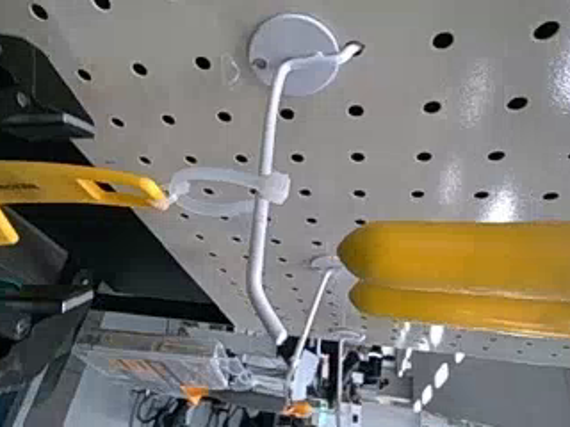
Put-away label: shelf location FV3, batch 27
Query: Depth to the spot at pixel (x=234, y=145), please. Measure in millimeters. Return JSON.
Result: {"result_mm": 190}
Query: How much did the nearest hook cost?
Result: I can't tell the hook's price from the photo.
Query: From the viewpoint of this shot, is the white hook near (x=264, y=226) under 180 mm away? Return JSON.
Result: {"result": true}
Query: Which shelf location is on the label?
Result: The shelf location is FV3.
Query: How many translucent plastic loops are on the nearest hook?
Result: One loop.
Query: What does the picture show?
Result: A pale perforated board holds white metal hooks, with yellow objects on either side and a cluttered area in the background.
